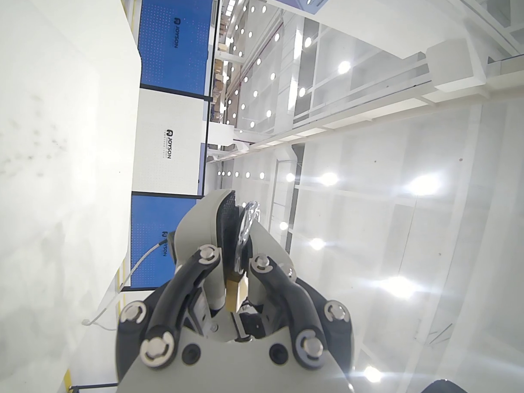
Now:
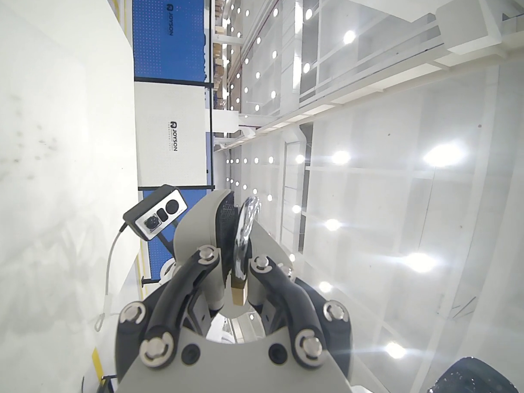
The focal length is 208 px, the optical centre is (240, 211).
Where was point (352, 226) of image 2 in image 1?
[336, 246]
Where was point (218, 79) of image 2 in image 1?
[217, 94]
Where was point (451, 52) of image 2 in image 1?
[437, 89]
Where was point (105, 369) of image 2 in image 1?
[73, 380]
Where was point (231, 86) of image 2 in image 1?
[229, 102]
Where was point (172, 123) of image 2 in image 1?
[168, 131]
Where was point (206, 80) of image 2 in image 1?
[206, 94]
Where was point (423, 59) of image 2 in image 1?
[412, 93]
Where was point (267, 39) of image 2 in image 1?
[267, 61]
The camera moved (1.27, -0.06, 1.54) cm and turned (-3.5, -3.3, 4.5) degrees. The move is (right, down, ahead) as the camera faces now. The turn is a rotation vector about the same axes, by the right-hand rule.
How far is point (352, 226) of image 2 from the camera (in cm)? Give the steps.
Match in image 1: (336, 246)
Lens distortion: small
Without the rotation = (336, 246) rotated by (3.5, 3.3, -4.5) degrees = (352, 226)
Disparity in x = 352 − 352 = 0 px, too small to triangulate
Depth by eye ≈ 466.6 cm
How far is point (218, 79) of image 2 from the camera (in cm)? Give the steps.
Match in image 1: (217, 94)
Lens distortion: small
Without the rotation = (217, 94) rotated by (3.5, 3.3, -4.5) degrees = (219, 79)
Disparity in x = 219 − 218 = 1 px, too small to triangulate
Depth by eye ≈ 671.6 cm
